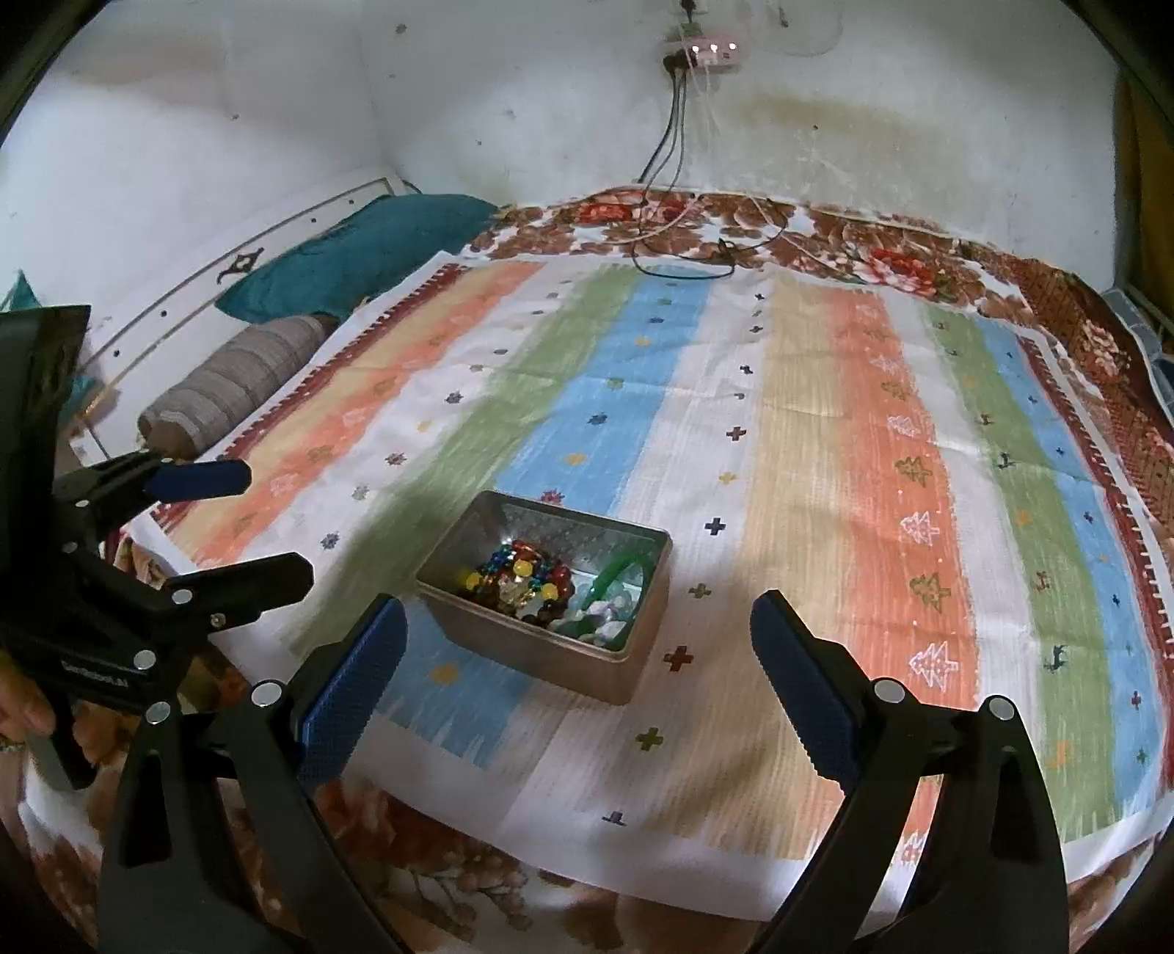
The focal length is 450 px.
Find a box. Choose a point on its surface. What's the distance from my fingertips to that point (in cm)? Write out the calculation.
Where the fingertips would meet: pixel (589, 604), depth ~ 12.9 cm
Box: pixel (495, 518), depth ~ 33.2 cm
Ahead = object depth - fingertip depth = 33.2 - 12.9 = 20.3 cm
Right of the fingertips ~ -6.8 cm
Down from the fingertips ~ -0.7 cm
Straight-line distance = sqrt(ahead**2 + right**2 + down**2) = sqrt(20.3**2 + (-6.8)**2 + (-0.7)**2) = 21.4 cm
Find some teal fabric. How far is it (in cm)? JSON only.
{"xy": [376, 246], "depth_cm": 82.5}
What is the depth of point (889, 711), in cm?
6.1
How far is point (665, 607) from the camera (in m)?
0.304
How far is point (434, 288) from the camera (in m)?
0.840
